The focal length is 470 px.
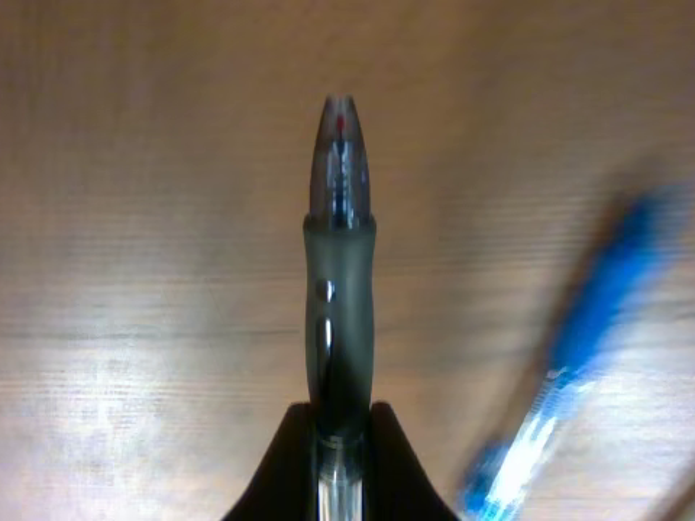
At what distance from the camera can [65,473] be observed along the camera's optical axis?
0.538 ft

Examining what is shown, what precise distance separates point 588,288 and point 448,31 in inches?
3.03

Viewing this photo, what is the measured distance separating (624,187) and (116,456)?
176 mm

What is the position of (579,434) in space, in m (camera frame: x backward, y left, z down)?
(-0.151, -0.075, 0.056)

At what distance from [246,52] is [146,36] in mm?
22

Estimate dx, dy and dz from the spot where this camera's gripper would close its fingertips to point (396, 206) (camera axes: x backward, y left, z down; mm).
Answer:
(-24, -13, -48)

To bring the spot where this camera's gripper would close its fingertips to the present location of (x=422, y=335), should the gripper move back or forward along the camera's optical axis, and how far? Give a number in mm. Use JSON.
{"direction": "forward", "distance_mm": 40}

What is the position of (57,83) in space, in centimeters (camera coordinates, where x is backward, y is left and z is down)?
(-10.8, 6.7, -4.1)

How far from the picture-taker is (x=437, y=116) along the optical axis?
0.360 ft

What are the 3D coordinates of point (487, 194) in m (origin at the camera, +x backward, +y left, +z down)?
(-0.117, -0.035, -0.016)

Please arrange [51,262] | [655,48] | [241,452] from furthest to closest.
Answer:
[241,452]
[51,262]
[655,48]

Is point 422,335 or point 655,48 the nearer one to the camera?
point 655,48

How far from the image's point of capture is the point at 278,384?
14.4 centimetres

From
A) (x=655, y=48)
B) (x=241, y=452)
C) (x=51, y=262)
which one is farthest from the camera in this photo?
(x=241, y=452)

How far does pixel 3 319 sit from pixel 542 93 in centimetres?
15.8

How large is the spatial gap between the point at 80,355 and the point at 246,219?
0.071 metres

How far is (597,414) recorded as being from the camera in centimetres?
14.7

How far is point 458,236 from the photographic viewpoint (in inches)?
4.82

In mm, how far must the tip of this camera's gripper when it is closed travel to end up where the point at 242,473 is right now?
85

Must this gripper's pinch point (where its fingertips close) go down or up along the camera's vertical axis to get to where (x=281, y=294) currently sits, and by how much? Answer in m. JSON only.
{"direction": "up", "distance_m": 0.024}

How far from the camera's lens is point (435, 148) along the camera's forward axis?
0.370ft

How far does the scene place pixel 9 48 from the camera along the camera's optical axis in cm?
10.5

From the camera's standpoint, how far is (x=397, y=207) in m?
0.119

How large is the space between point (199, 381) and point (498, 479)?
0.106 meters

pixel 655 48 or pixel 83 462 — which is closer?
pixel 655 48

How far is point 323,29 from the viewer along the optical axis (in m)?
0.102

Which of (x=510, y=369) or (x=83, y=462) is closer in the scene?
(x=510, y=369)
